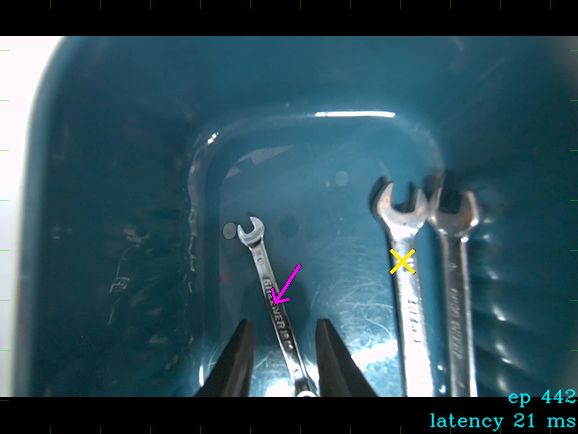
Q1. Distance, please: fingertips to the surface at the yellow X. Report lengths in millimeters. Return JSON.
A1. {"estimate_mm": 67}

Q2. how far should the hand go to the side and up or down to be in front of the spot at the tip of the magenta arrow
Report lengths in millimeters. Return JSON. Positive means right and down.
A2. {"right_mm": -6, "down_mm": -1}

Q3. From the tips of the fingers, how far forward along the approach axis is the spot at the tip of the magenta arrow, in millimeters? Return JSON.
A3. {"estimate_mm": 13}

